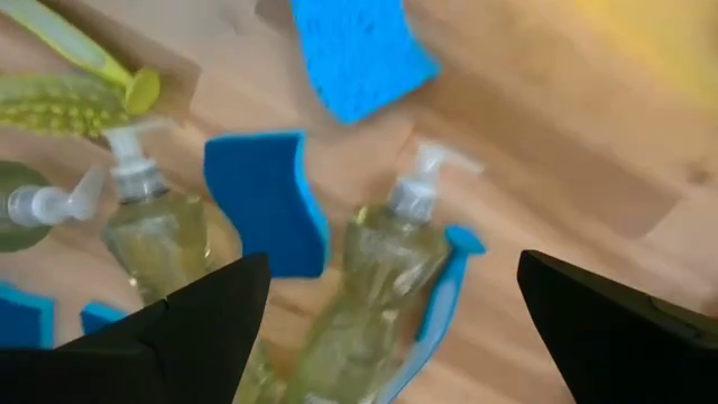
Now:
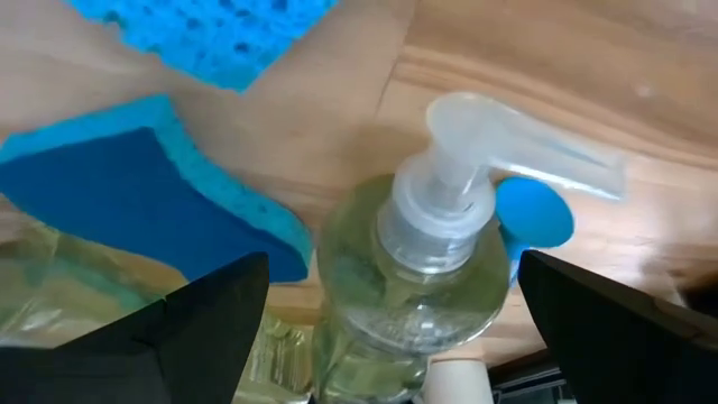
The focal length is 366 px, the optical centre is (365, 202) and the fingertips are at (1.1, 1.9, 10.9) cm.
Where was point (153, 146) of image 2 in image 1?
[293, 149]
